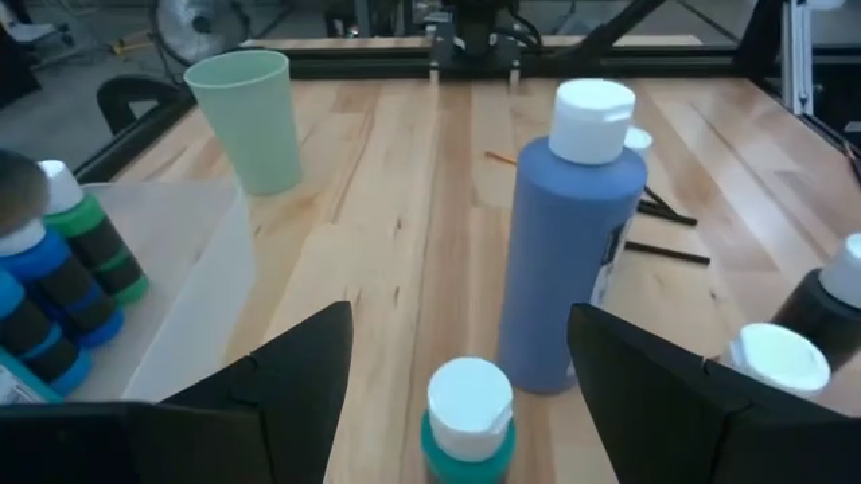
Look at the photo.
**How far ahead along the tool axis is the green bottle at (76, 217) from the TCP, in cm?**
Close to 14.9 cm.

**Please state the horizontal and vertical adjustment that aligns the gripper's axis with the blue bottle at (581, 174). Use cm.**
Shift 4.4 cm right and 2.6 cm up.

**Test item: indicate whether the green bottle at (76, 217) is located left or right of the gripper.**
I'd say left.

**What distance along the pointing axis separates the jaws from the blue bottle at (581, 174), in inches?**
The blue bottle at (581, 174) is 2.4 in ahead.

